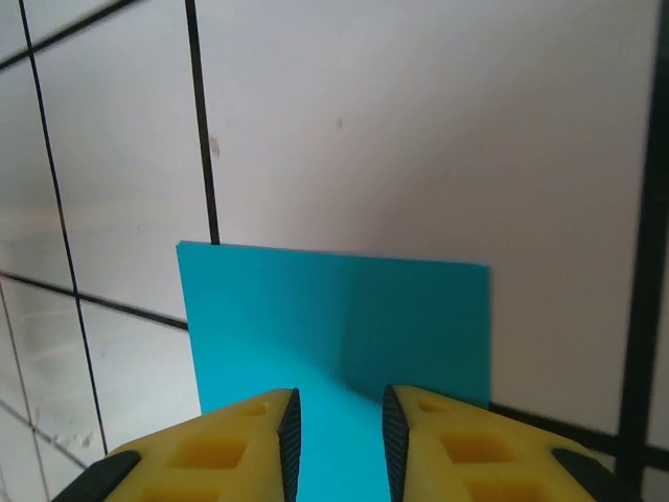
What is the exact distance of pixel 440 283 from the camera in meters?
0.082

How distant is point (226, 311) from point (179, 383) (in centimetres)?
4.4

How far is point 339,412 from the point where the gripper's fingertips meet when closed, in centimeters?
1.2

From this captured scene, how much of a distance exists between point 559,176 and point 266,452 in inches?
2.52

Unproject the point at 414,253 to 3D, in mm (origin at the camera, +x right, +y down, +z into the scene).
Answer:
(16, 0, 84)

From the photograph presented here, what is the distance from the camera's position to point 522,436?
0.218ft

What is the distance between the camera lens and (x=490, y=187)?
0.238ft

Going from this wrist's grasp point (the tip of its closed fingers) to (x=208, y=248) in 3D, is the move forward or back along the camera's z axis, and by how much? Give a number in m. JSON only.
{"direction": "forward", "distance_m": 0.028}

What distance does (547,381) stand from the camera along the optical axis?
0.074m

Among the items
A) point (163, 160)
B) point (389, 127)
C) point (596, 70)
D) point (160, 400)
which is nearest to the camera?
point (596, 70)

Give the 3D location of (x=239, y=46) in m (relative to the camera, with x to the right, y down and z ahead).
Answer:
(-0.023, -0.050, 0.099)

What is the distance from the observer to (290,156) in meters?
0.097

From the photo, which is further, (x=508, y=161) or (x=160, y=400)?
(x=160, y=400)

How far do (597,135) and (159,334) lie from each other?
0.141 metres

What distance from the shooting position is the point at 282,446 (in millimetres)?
75

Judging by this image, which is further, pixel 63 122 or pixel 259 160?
pixel 63 122

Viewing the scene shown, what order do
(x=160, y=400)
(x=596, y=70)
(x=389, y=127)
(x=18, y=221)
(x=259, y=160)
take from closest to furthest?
(x=596, y=70) → (x=389, y=127) → (x=259, y=160) → (x=160, y=400) → (x=18, y=221)

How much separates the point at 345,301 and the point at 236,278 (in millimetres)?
37

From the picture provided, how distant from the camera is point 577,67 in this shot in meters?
0.062

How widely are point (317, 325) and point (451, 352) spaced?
34 mm

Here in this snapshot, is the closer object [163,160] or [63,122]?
[163,160]

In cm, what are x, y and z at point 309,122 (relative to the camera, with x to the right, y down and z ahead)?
(-0.5, -3.0, 9.2)

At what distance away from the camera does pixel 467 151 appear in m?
0.074

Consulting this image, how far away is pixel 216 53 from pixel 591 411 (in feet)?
0.369

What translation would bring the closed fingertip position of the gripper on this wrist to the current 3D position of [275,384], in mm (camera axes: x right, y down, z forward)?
(-19, 2, 23)

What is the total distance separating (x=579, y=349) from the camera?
0.228ft

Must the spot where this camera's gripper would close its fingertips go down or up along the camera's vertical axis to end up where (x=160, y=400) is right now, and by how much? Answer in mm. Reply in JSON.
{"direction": "down", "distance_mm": 21}
